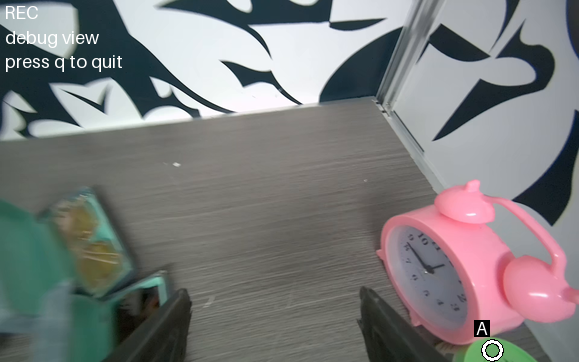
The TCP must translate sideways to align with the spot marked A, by 6.5 inches to the right.
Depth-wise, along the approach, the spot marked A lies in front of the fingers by 1.0 inches.
